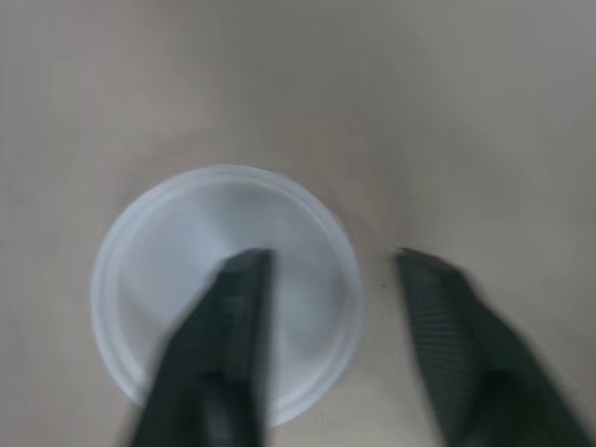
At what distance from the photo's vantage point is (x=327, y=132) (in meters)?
0.104

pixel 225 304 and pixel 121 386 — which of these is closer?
pixel 225 304

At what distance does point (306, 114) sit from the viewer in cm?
10.4

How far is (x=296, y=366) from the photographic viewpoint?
0.096 m

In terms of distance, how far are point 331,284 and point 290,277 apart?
0.43 inches

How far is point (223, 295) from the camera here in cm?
7.0

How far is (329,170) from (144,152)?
0.179 ft

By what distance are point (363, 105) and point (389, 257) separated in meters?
0.043

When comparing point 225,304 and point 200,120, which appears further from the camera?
point 200,120

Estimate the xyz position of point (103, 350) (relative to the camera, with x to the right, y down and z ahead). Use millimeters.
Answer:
(-55, 36, 103)

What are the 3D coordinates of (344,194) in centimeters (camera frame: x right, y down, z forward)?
(1.3, -0.8, 10.3)

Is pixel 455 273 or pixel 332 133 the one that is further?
pixel 332 133

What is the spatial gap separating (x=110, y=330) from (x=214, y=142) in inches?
2.36

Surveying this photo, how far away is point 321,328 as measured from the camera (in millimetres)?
97

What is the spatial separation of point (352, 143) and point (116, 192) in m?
0.071

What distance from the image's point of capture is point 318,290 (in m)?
0.097

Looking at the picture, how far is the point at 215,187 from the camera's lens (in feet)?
0.325

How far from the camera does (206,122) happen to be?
0.107 m

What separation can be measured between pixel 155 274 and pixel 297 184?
4.6cm

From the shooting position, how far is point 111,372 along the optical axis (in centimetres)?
10.5

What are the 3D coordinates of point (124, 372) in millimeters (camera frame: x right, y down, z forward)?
(-48, 41, 101)
